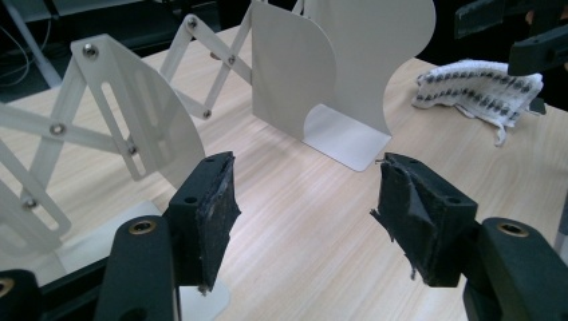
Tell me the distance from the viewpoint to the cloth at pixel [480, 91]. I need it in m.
0.399 meters
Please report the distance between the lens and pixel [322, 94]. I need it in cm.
29.6 centimeters
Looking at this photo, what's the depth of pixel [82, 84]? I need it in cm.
19.9 centimeters
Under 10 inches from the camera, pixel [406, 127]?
No
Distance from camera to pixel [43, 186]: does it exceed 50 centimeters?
No
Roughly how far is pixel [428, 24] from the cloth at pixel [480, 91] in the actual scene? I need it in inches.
7.2 inches
